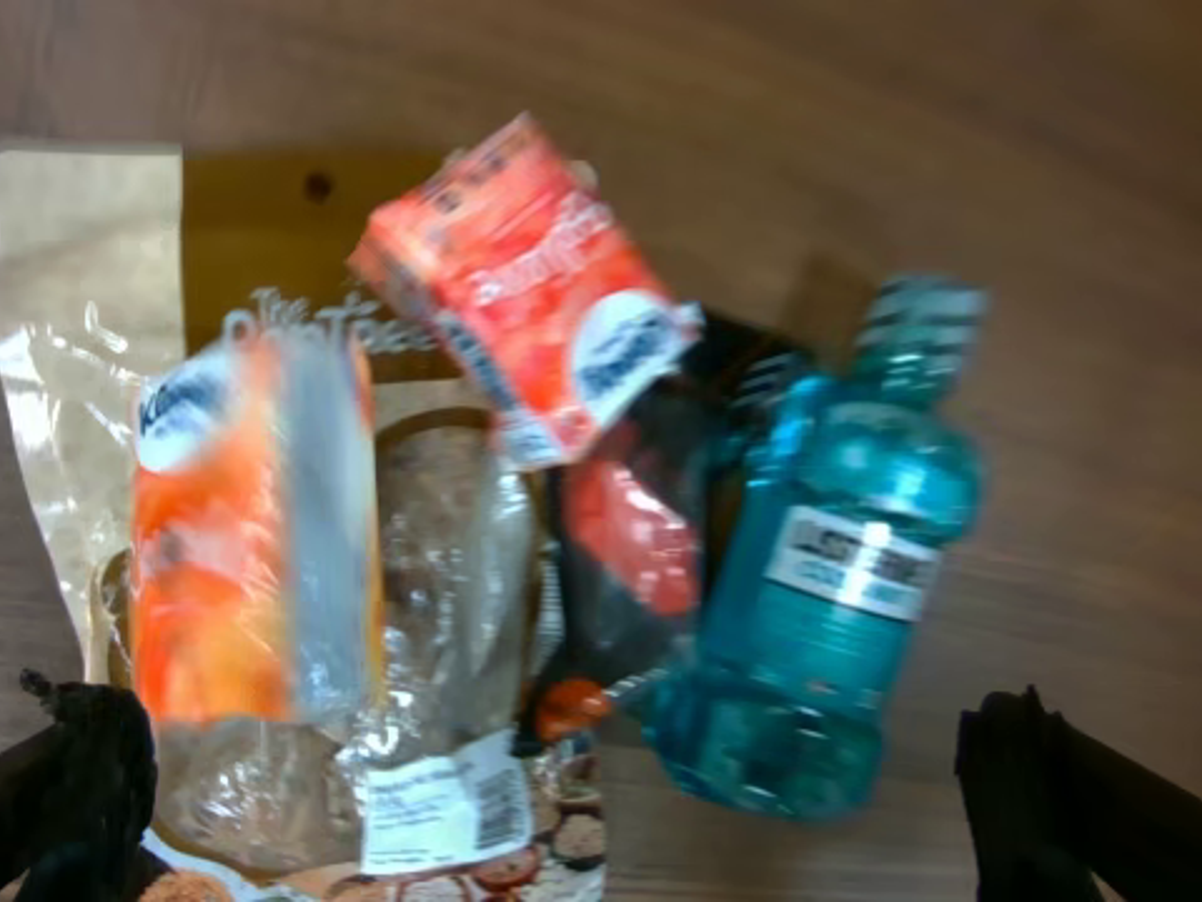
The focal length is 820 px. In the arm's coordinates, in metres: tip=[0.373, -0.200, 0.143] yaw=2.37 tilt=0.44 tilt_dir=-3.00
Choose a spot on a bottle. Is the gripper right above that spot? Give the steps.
Bottle: pixel (865, 479)
Going straight down, the gripper lands at: (424, 523)
Gap right in the picture ≈ 0.127 m
Gap up in the picture ≈ 0.012 m
Picture right, in the arm's axes = (cos(yaw), sin(yaw)) = (cos(2.37), sin(2.37)) = (-0.717, 0.697)
Picture up, in the arm's axes = (-sin(yaw), cos(yaw)) = (-0.697, -0.717)
Move = gap right × picture right + gap up × picture up = 0.127 × (-0.717, 0.697) + 0.012 × (-0.697, -0.717) = (-0.099, 0.080) m
Target = tip + move = (0.373, -0.200) + (-0.099, 0.080) = (0.274, -0.120) m
Distance to move = √((-0.099)² + 0.080²) = 0.127 m
Lined up (within 0.02 m)? 0.127 ≥ 0.02, so no
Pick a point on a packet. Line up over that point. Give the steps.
Packet: pixel (497, 254)
Going straight down, the gripper lands at: (424, 523)
Gap right in the picture ≈ 0.014 m
Gap up in the picture ≈ 0.069 m
Picture right, in the arm's axes = (cos(yaw), sin(yaw)) = (cos(2.37), sin(2.37)) = (-0.717, 0.697)
Picture up, in the arm's axes = (-sin(yaw), cos(yaw)) = (-0.697, -0.717)
Move = gap right × picture right + gap up × picture up = 0.014 × (-0.717, 0.697) + 0.069 × (-0.697, -0.717) = (-0.058, -0.040) m
Target = tip + move = (0.373, -0.200) + (-0.058, -0.040) = (0.315, -0.240) m
Distance to move = √((-0.058)² + (-0.040)²) = 0.070 m
Already lined up (within 0.02 m)? 0.070 ≥ 0.02, so no
